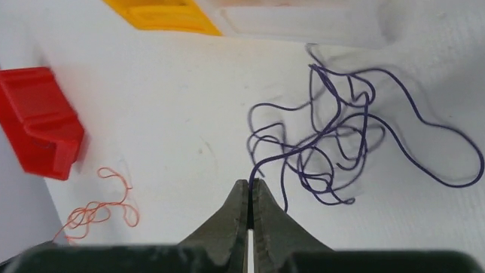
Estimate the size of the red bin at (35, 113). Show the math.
True size ≈ 19.0 cm
Edges: (13, 69), (67, 176)
Size in the image = sqrt((67 - 13)^2 + (176 - 69)^2) = 120 px
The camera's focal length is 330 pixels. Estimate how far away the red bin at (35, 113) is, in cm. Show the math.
Depth = focal length * true size / size in the image = 330 * 19.0 / 120 = 52.2 cm
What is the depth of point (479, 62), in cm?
17.8
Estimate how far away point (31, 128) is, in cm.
47.7
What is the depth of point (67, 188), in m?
0.667
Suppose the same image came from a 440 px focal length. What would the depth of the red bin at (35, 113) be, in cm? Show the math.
Depth = focal length * true size / size in the image = 440 * 19.0 / 120 = 69.7 cm
